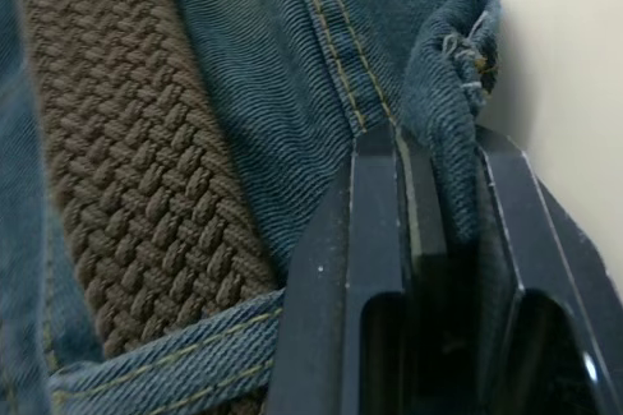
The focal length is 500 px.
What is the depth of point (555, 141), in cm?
10.0
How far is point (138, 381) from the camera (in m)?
0.08
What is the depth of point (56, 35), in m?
0.11
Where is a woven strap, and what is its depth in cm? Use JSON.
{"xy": [167, 250], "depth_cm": 8.6}
